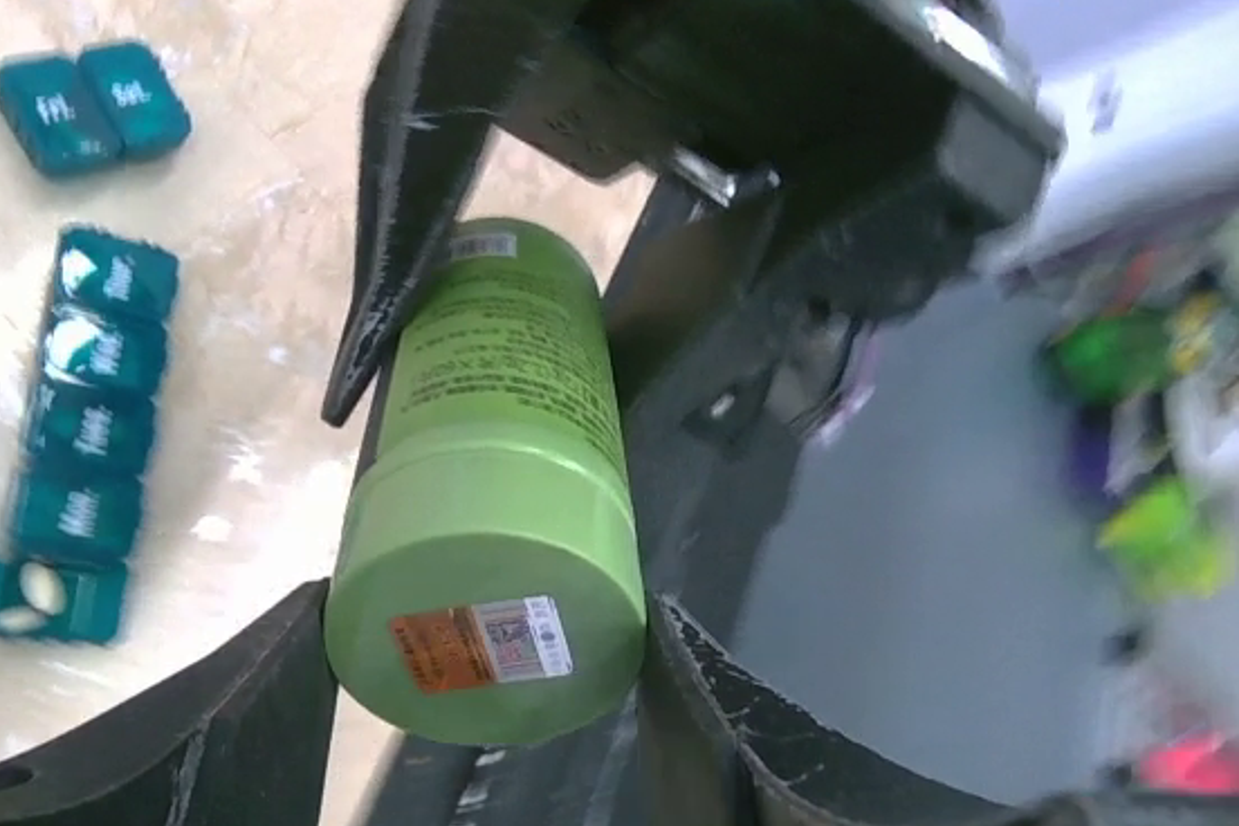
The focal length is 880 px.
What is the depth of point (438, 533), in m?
0.12
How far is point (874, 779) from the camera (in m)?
0.07
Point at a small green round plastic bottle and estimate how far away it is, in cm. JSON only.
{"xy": [488, 600], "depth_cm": 12.2}
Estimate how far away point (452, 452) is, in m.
0.13
